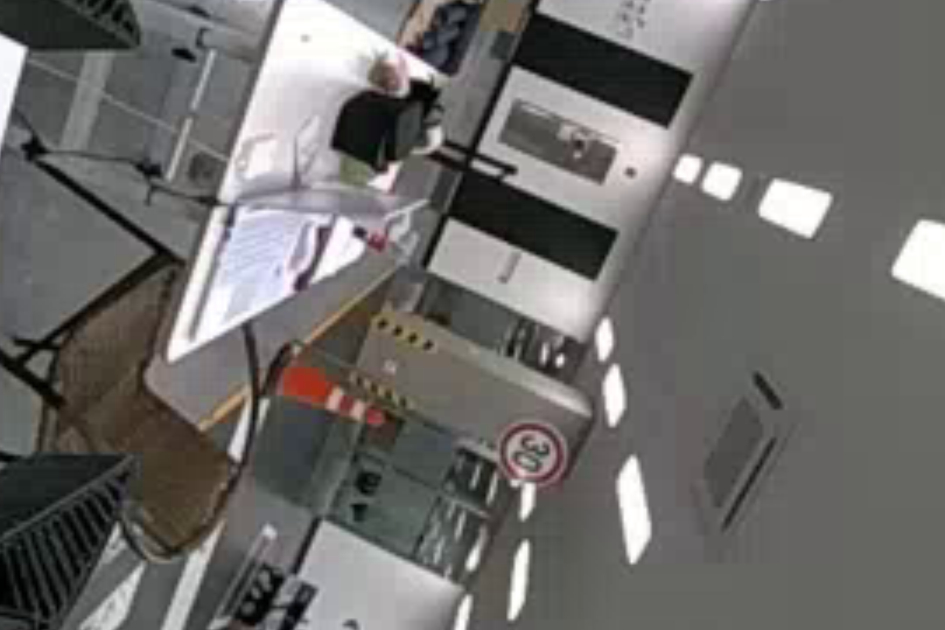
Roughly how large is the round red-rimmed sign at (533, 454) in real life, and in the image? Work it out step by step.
True size ≈ 42.4 cm
Endpoints: (533, 421), (533, 484)
Size in pixels = 484 - 421 = 63 px
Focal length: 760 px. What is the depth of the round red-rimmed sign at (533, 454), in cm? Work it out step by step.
Depth = focal length * true size / size in pixels = 760 * 42.4 / 63 = 511.5 cm
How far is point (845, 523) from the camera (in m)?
2.886
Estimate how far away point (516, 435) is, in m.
5.170
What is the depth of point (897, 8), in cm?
456.9
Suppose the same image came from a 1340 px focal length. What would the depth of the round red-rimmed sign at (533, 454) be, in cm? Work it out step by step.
Depth = focal length * true size / size in pixels = 1340 * 42.4 / 63 = 901.8 cm
